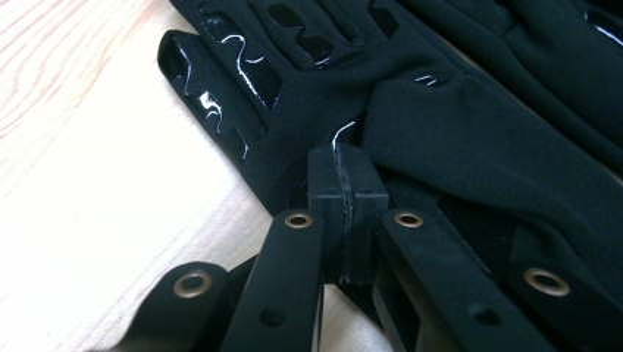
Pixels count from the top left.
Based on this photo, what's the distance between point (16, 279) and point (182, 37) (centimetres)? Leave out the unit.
10
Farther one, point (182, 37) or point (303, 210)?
point (182, 37)
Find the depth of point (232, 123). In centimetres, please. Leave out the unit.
11
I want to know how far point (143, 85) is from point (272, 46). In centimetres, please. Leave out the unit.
5
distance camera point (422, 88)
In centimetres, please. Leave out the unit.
12
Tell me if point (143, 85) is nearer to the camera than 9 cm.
no
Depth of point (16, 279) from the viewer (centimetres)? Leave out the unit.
10
